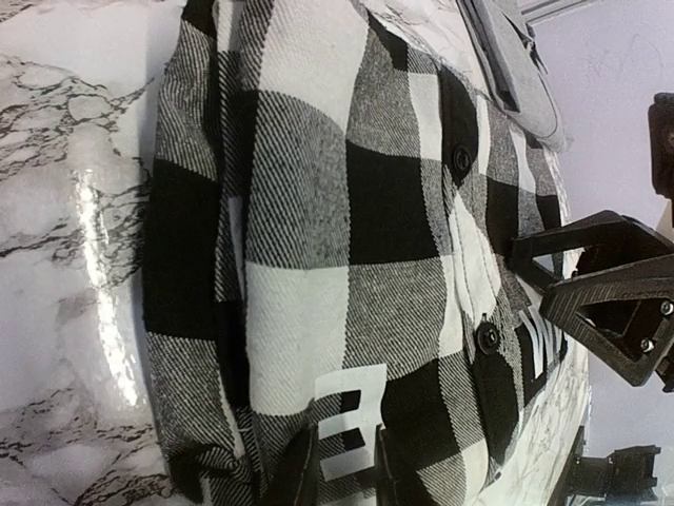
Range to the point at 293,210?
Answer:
The point at 293,210 sits about 7.8 cm away.
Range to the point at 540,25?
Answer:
The point at 540,25 sits about 50.6 cm away.
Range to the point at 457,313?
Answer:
The point at 457,313 sits about 12.2 cm away.
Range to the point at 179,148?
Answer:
The point at 179,148 sits about 7.6 cm away.
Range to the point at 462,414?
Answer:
The point at 462,414 sits about 11.3 cm away.
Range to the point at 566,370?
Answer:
The point at 566,370 sits about 37.8 cm away.
